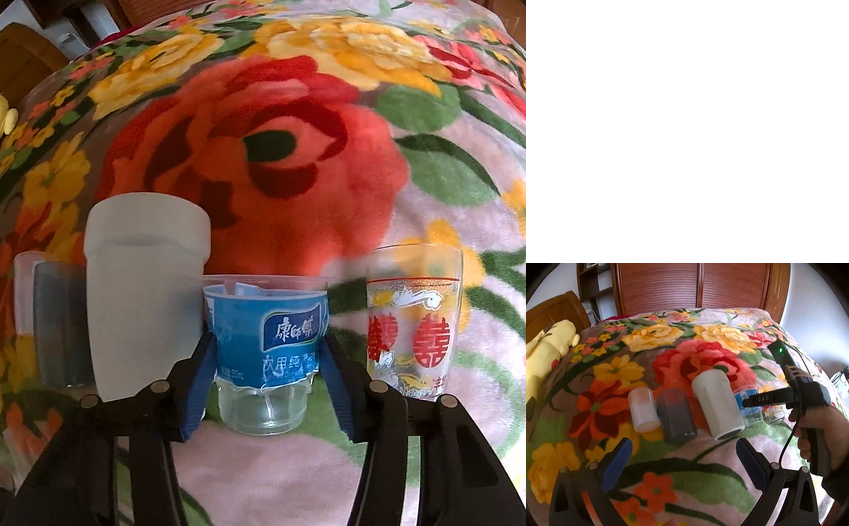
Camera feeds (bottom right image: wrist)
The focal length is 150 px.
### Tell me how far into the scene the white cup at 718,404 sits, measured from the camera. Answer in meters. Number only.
0.222

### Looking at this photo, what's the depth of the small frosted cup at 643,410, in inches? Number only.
8.9

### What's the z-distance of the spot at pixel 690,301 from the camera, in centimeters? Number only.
80.7

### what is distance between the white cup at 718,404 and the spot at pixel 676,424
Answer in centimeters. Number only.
7.5

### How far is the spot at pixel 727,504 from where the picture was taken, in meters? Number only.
0.179

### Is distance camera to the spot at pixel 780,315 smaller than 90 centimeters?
No.

